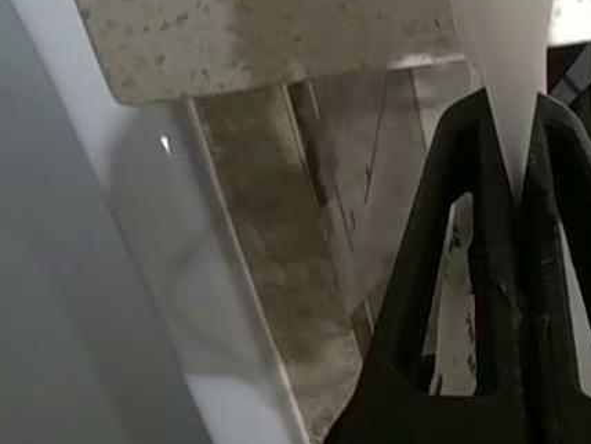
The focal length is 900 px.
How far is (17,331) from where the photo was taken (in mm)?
1235

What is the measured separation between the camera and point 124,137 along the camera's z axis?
583 mm

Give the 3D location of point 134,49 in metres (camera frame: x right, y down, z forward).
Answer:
(-0.049, -0.054, 0.287)

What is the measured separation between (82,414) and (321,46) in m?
1.106

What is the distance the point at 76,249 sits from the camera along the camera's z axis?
1.167m

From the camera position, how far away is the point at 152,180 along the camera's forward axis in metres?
0.609

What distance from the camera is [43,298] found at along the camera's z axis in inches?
47.50

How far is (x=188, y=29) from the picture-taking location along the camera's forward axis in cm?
28.0

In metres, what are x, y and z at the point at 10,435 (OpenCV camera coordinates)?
(-0.378, 0.285, 1.315)

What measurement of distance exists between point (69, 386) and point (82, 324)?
0.344ft

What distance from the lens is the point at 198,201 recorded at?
62.3 centimetres

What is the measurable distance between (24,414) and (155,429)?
0.173m

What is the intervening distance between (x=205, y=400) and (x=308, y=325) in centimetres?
10.0

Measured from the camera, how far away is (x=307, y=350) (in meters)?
0.719

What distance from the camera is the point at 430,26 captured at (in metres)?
0.267

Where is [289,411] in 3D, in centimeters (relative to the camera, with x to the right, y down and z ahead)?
(-0.2, 15.0, 74.5)
